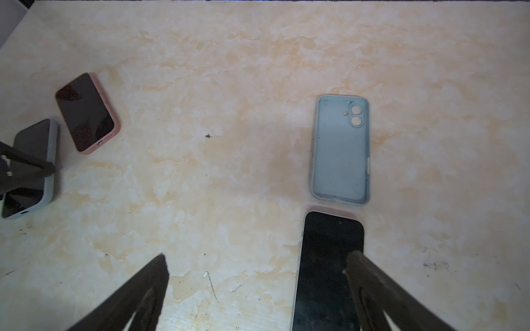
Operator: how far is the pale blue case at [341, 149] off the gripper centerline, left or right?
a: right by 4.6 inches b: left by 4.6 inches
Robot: a
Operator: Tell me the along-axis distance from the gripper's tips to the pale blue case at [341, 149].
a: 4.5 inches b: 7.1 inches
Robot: b
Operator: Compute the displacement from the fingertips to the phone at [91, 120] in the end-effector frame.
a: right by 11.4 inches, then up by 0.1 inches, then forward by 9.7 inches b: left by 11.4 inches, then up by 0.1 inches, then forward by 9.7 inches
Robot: b
